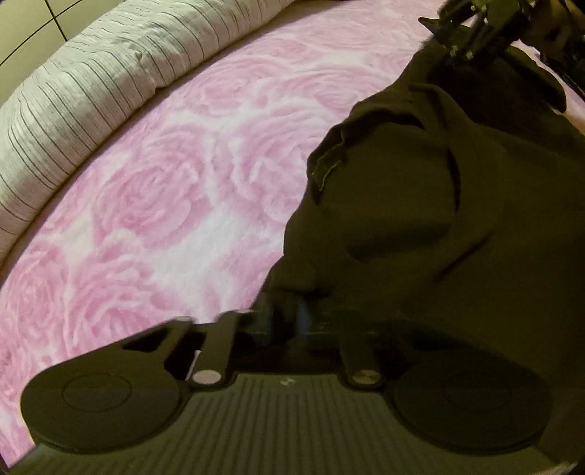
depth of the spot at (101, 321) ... 6 inches
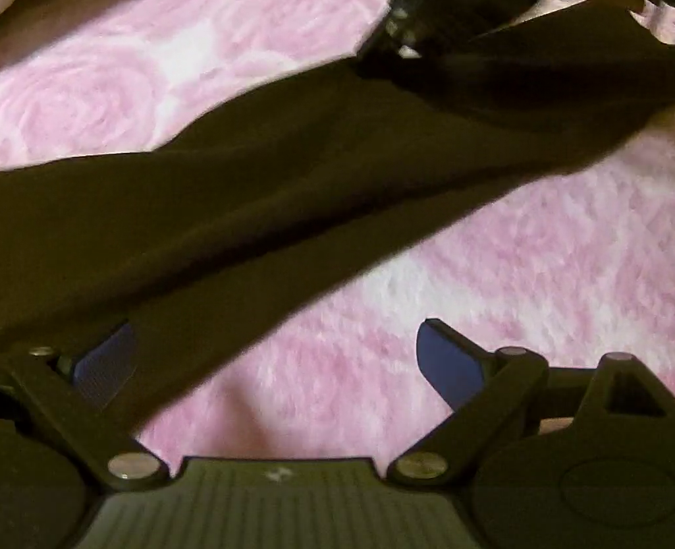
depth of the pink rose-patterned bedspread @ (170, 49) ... 11 inches
